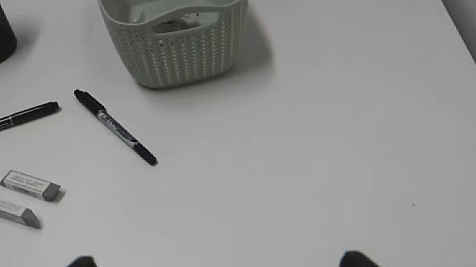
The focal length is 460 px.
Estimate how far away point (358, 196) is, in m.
0.42
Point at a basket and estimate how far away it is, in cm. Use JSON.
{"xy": [175, 32], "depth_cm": 45.2}
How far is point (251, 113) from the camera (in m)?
0.49
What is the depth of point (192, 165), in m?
0.45
